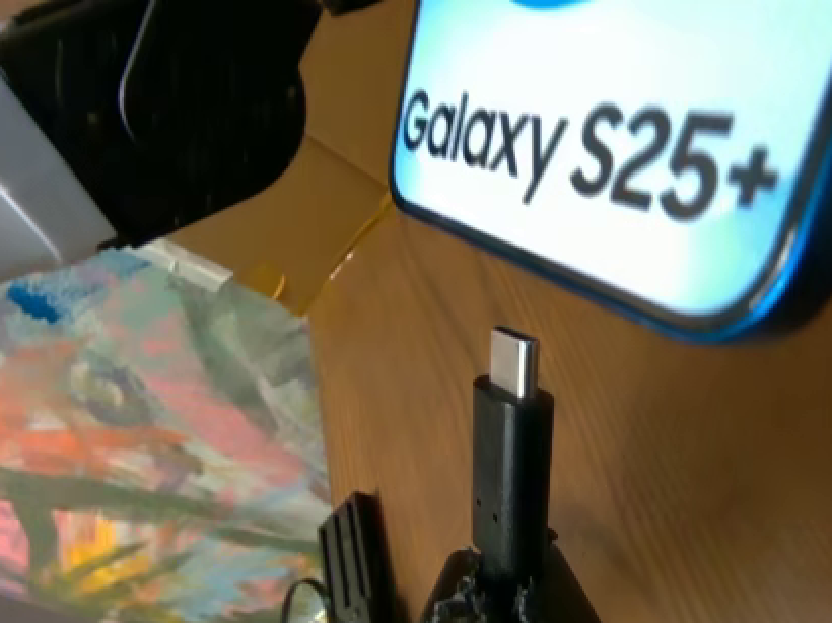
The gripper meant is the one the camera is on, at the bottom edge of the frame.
### I'm trying to aim at the phone — tell me the sideways and up/down shift. (Unit: metres)
0.014 to the right, then 0.065 up

